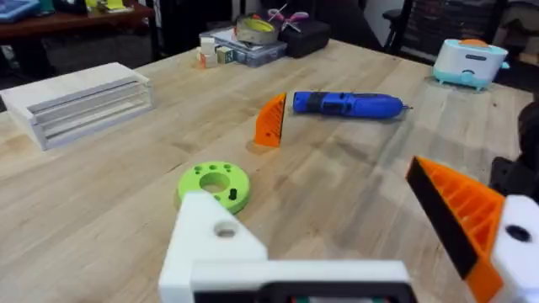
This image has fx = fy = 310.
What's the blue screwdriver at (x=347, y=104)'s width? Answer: 4.2 centimeters
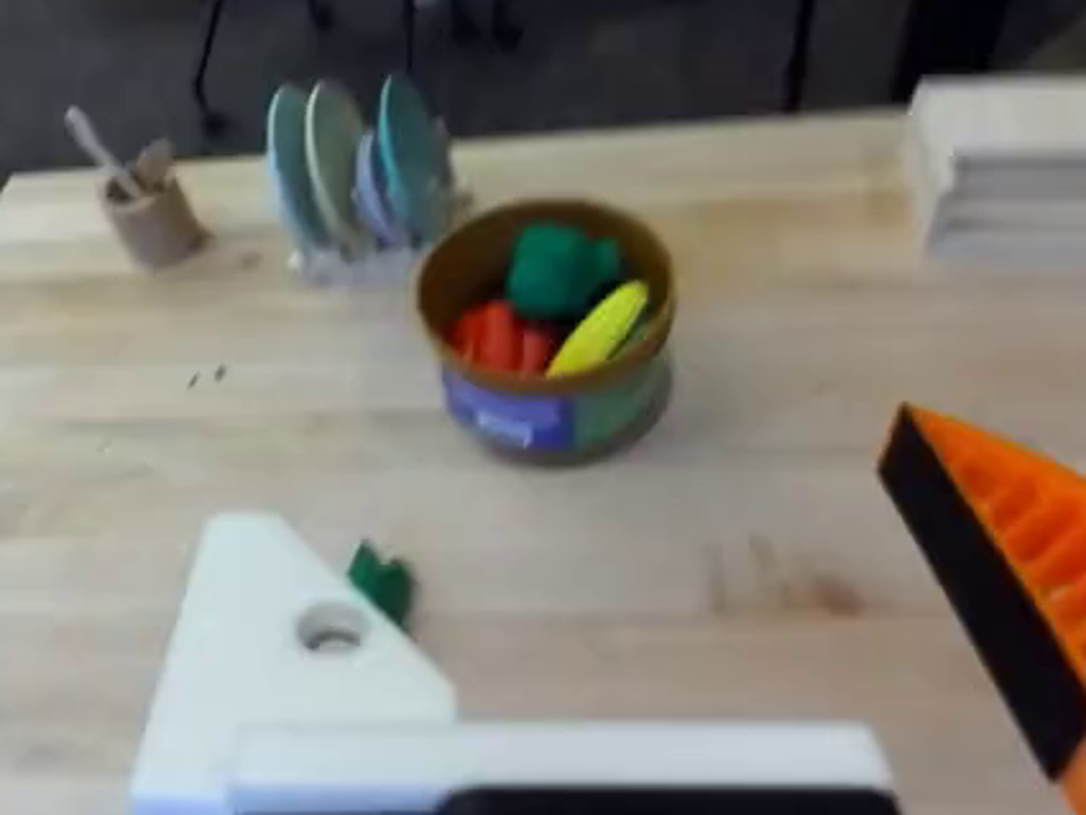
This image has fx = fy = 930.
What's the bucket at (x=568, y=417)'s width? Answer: 13.4 centimeters
